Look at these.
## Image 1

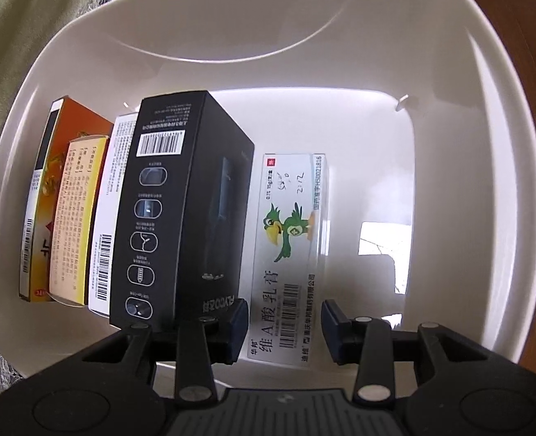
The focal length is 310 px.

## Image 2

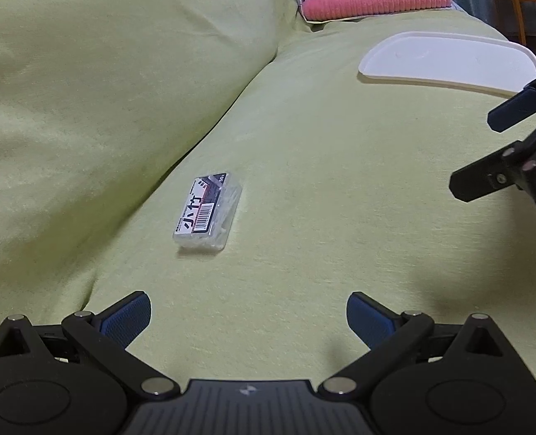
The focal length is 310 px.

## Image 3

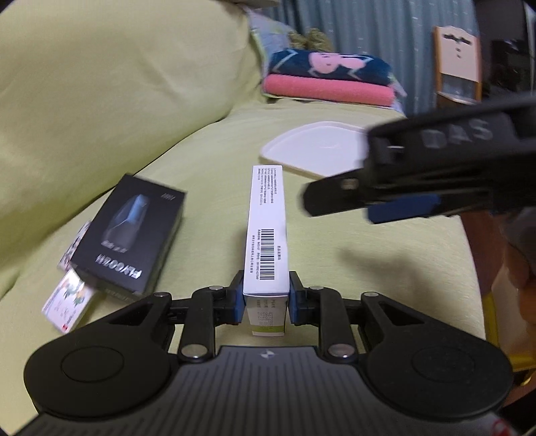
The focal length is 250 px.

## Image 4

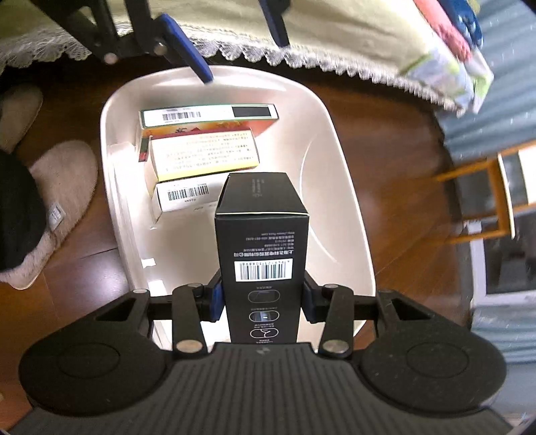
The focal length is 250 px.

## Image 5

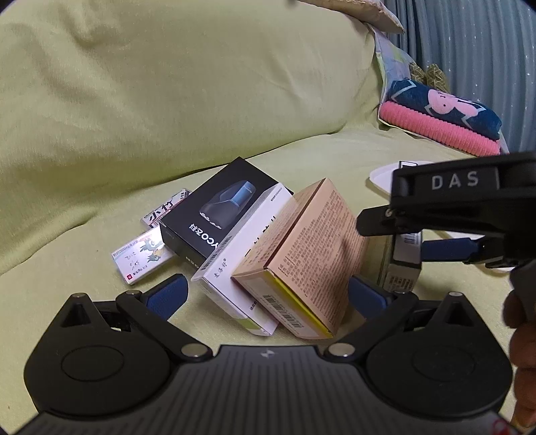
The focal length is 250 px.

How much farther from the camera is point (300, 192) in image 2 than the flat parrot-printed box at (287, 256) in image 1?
4.0 inches.
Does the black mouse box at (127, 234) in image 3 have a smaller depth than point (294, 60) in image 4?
Yes.
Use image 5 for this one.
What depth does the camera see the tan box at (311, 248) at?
Around 6.3 inches.
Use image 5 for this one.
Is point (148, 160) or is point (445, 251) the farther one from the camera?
Point (148, 160).
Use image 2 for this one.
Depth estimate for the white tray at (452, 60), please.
Around 14.1 inches.
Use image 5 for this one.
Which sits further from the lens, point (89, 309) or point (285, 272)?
Point (285, 272).
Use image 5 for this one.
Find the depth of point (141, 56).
Around 12.7 inches.
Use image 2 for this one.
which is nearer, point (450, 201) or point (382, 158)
Point (450, 201).
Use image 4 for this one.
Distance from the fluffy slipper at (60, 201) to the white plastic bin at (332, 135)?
Around 15.1 inches.
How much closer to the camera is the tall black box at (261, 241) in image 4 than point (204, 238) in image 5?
4.9 inches.
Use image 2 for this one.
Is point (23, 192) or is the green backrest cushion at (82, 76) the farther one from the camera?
The green backrest cushion at (82, 76).
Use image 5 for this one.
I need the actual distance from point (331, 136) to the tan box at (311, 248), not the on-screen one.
Around 24.3 inches.
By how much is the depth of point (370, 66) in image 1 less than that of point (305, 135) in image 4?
4.2 inches.
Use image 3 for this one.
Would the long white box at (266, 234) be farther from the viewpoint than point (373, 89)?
No.
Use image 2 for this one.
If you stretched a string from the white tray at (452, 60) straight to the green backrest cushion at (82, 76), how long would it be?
Around 20.7 inches.
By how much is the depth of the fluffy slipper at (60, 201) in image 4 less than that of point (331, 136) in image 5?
16.6 inches.
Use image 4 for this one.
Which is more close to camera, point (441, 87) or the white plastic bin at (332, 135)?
The white plastic bin at (332, 135).
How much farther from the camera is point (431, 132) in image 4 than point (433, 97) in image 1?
41.6 inches.
